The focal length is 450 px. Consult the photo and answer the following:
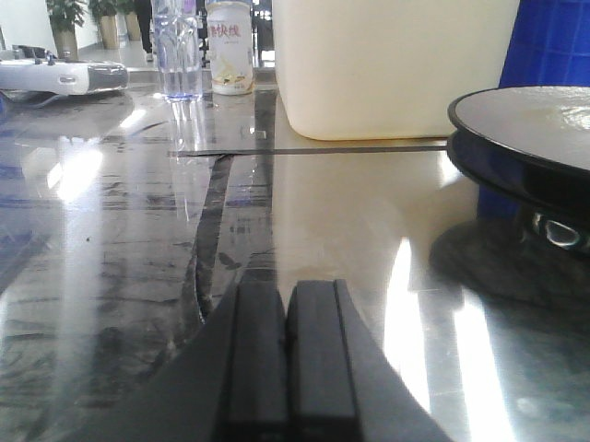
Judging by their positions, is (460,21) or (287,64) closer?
(460,21)

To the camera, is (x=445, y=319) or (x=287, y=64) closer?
(x=445, y=319)

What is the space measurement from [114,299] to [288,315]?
17.7 cm

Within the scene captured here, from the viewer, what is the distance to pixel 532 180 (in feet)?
0.776

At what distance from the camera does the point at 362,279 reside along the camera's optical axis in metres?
0.261

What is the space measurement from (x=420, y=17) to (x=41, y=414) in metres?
0.410

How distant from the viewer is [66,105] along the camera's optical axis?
63.4 cm

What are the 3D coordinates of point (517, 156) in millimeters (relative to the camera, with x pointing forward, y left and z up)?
(234, -119, 24)

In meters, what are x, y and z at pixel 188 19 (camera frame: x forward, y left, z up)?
(0.635, 0.135, 0.255)

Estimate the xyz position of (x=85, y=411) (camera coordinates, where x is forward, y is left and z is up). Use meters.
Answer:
(0.181, 0.079, -0.083)

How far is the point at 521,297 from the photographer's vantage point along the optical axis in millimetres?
246

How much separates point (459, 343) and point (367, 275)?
65 mm

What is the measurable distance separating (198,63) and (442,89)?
364mm

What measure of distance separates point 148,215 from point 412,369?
216mm

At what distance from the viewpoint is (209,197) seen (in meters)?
0.363

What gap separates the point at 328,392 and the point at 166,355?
0.498ft

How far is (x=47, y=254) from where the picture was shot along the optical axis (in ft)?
0.935

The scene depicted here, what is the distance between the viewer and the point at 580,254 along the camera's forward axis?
283mm

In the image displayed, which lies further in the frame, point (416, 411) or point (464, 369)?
point (464, 369)

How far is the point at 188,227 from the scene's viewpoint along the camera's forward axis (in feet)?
1.039

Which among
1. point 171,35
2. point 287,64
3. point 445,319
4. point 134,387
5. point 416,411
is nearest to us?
point 416,411

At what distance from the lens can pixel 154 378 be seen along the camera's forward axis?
0.075 m

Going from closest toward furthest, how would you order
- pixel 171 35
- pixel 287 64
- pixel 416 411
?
pixel 416 411 → pixel 287 64 → pixel 171 35
